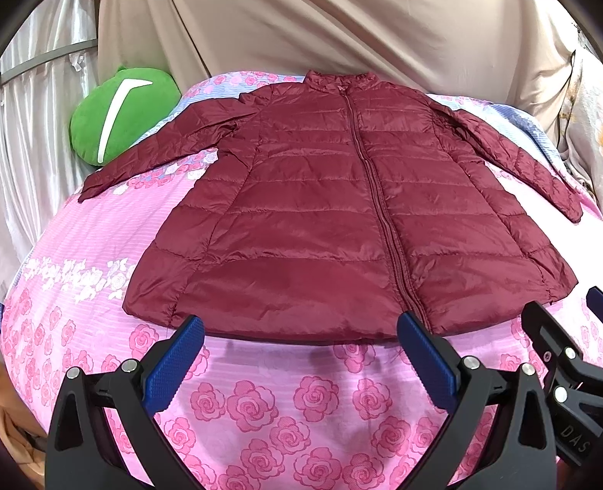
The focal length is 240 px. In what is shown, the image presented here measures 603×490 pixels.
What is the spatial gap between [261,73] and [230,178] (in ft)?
1.392

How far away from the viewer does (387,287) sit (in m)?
0.177

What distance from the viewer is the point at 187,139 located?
40.8 centimetres

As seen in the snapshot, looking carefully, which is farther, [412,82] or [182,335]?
[412,82]

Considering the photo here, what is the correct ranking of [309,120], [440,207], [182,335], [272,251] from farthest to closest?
[309,120] → [440,207] → [272,251] → [182,335]

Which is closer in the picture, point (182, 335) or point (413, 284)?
point (182, 335)

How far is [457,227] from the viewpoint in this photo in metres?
0.218

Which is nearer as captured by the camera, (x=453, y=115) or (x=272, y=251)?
(x=272, y=251)

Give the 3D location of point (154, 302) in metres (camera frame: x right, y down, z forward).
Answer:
(-0.134, 0.052, 0.182)

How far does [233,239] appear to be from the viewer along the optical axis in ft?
0.740

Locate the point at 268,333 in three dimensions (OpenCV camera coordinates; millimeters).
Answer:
(-22, 61, 154)

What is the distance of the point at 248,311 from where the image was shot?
164 millimetres

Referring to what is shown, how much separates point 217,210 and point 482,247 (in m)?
0.298

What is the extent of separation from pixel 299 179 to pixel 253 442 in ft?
0.929

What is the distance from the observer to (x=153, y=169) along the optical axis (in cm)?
40.1

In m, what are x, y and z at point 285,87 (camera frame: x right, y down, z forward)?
(-0.037, -0.387, 0.493)

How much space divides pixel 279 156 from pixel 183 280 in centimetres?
22.3

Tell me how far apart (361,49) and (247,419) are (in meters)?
0.693

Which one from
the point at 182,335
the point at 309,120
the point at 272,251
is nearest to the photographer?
the point at 182,335

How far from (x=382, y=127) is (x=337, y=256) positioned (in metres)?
0.333

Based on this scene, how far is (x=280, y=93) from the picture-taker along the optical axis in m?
0.488

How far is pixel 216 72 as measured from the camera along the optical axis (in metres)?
0.509

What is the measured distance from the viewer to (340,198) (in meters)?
0.262
